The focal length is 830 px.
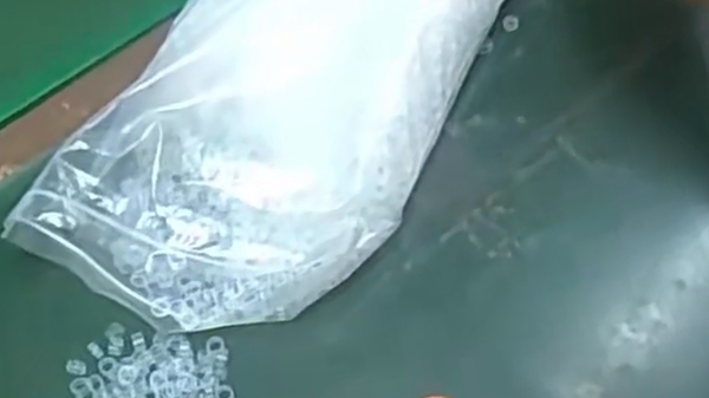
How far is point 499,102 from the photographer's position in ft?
1.662

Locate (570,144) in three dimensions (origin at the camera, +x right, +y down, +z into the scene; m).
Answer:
(0.125, -0.030, 0.492)

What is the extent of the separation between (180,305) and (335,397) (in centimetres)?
9.4

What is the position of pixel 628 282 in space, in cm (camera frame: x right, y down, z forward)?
(14.0, 4.4, 43.0)

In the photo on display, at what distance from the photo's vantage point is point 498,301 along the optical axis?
1.417 feet

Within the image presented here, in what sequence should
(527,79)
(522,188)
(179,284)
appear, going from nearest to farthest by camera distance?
(179,284), (522,188), (527,79)

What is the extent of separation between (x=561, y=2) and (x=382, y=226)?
0.733 ft

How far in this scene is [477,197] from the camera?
46.8 cm

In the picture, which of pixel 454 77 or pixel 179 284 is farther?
pixel 454 77

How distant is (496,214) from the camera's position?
460 mm

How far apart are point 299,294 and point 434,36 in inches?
6.27

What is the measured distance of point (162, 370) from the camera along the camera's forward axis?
39.9cm

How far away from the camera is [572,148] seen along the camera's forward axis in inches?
19.34

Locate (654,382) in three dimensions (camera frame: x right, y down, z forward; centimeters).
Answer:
(14.4, 8.9, 39.8)

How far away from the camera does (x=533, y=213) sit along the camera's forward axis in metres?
0.461

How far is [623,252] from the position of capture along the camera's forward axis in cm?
44.0

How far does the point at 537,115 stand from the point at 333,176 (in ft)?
0.463

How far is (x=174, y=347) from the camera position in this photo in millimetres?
406

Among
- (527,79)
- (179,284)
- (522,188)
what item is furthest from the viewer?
(527,79)

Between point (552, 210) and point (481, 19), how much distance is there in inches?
4.80

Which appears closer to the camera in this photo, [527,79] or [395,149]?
[395,149]

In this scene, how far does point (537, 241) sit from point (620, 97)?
5.08 inches
